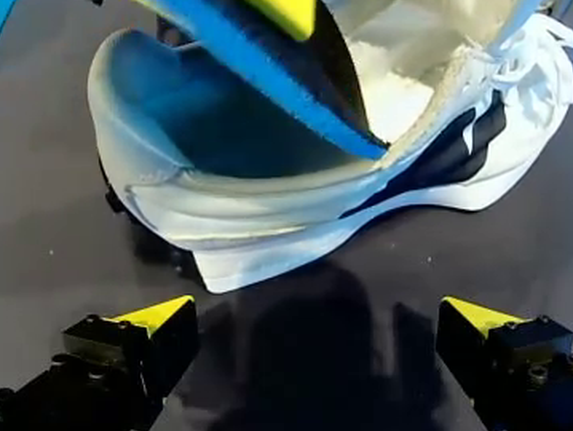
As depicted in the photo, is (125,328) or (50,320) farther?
(50,320)

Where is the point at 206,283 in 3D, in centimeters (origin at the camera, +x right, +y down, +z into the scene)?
(-4.1, 3.5, 16.6)

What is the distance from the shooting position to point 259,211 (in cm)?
10.9

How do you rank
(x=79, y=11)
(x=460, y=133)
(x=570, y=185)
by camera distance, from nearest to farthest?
(x=460, y=133) < (x=570, y=185) < (x=79, y=11)

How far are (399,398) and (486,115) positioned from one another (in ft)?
0.476

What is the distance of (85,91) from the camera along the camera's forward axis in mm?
237

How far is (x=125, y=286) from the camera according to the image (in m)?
0.178

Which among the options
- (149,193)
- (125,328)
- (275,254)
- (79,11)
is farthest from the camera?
(79,11)

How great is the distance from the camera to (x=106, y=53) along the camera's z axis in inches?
3.04

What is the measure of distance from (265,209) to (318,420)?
0.376 feet

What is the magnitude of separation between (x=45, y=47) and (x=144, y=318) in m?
0.363

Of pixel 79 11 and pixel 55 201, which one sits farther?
pixel 79 11

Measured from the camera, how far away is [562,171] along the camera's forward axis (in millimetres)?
184

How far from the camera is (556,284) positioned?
15.8 cm

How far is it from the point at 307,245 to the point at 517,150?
12.4cm

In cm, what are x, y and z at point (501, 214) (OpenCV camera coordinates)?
(13.2, 0.3, 17.8)

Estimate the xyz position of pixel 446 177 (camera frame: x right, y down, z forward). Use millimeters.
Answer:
(74, -16, 144)

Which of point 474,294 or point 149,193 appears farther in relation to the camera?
point 474,294

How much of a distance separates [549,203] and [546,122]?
0.212ft

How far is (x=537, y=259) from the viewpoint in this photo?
165mm

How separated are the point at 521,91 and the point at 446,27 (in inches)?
2.06

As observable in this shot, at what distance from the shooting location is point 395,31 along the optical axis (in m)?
0.144

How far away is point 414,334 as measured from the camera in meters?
0.160
